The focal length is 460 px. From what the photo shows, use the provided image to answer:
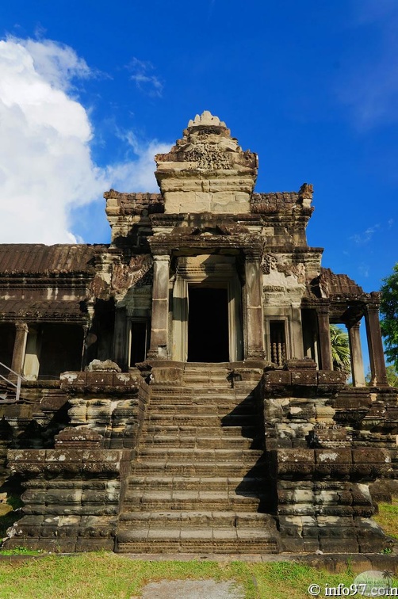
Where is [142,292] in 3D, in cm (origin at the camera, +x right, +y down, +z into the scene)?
(-182, -22, 1471)

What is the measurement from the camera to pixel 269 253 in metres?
15.0

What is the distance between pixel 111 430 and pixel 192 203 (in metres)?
9.04

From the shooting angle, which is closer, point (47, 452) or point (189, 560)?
point (189, 560)

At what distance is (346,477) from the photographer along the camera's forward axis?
5.84 meters

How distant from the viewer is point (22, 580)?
15.0 feet

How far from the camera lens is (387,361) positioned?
2403cm

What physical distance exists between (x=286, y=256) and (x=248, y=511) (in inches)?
400

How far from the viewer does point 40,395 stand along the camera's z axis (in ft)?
40.1

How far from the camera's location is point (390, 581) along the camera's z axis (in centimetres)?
459

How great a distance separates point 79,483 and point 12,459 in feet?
3.02

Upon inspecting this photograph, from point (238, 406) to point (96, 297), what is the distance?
786 cm

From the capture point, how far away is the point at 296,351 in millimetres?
14141

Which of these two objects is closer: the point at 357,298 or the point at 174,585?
the point at 174,585

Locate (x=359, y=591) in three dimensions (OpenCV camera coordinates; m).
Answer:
(1.54, 2.81, 4.39)

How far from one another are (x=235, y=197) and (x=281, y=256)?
248 centimetres

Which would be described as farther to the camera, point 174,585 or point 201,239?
point 201,239

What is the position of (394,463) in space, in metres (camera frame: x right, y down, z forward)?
(4.47, 3.76, 10.47)

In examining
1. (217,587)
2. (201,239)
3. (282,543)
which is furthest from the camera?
(201,239)

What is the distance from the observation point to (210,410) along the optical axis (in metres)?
8.49

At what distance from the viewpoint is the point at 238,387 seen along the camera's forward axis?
9836 mm

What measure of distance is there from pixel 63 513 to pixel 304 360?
415 cm

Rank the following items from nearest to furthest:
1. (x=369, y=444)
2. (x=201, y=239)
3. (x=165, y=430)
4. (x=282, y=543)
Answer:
1. (x=282, y=543)
2. (x=165, y=430)
3. (x=369, y=444)
4. (x=201, y=239)
